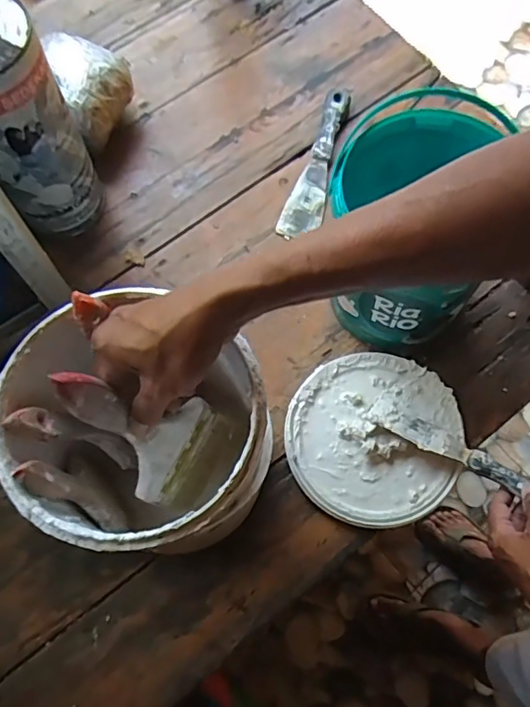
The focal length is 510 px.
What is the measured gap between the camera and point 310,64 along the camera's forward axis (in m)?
0.730

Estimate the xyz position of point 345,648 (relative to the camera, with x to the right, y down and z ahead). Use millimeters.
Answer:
(187, 679, 1088)

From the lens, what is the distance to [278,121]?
69.7cm

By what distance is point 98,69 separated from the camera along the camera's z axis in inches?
24.78

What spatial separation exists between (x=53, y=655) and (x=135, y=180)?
535 millimetres

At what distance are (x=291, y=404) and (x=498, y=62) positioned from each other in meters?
1.713

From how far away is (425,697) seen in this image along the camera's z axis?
1030mm

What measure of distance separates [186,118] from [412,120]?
0.322 m

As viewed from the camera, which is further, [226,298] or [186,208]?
[186,208]

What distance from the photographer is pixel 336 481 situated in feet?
1.670

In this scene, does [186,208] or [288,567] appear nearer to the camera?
[288,567]

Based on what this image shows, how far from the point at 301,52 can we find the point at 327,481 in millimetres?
560

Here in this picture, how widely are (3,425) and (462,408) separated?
0.435 meters

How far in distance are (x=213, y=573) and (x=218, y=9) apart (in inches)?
28.65

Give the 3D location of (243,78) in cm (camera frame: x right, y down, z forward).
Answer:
(-2.7, -34.5, 72.6)

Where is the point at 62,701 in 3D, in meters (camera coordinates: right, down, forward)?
(-0.187, 0.320, 0.432)

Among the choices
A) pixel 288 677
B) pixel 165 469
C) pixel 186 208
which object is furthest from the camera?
pixel 288 677

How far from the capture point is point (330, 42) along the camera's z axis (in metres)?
0.746

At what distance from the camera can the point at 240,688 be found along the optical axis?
976mm

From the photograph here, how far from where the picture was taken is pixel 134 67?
727 millimetres

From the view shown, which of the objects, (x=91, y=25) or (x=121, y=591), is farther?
(x=91, y=25)

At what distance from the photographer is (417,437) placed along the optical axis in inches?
19.76

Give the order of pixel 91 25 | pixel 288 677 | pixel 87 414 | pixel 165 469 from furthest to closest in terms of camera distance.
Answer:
pixel 288 677 → pixel 91 25 → pixel 165 469 → pixel 87 414
